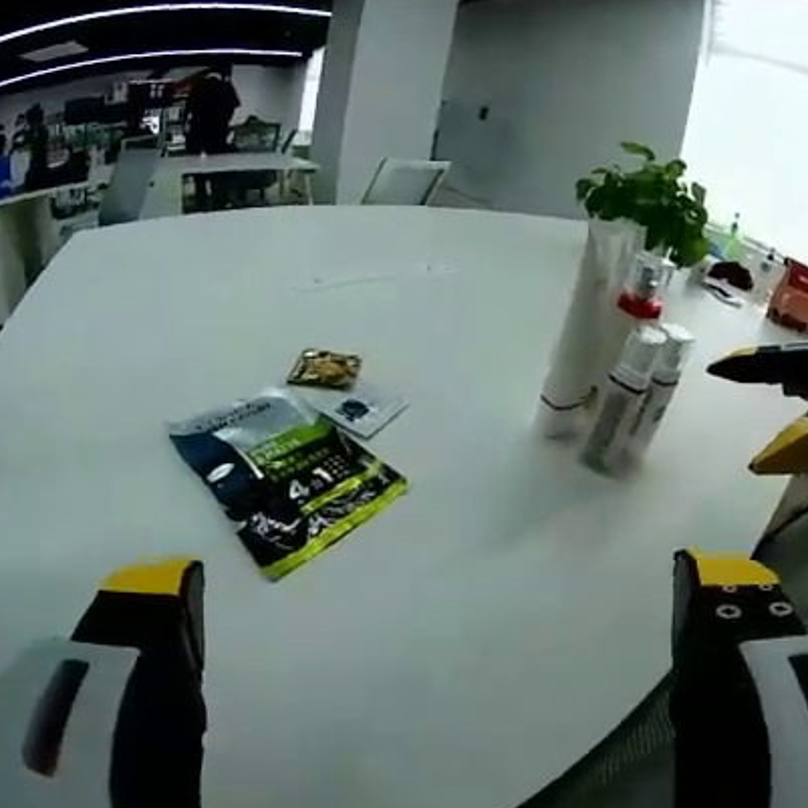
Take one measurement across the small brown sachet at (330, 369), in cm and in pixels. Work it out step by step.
True span ~ 6.4 cm
Opposite edges: (294, 365), (358, 373)
Apparent span = sqrt((358 - 294)**2 + (373 - 365)**2) = 64 px
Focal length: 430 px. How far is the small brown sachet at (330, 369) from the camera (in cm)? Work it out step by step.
Distance from the camera = focal length * true span / apparent span = 430 * 6.4 / 64 = 43.0 cm
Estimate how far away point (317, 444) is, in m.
0.309
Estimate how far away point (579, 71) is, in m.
2.391
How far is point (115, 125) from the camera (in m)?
3.153
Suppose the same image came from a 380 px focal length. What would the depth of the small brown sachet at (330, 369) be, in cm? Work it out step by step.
Distance from the camera = focal length * true span / apparent span = 380 * 6.4 / 64 = 38.0 cm
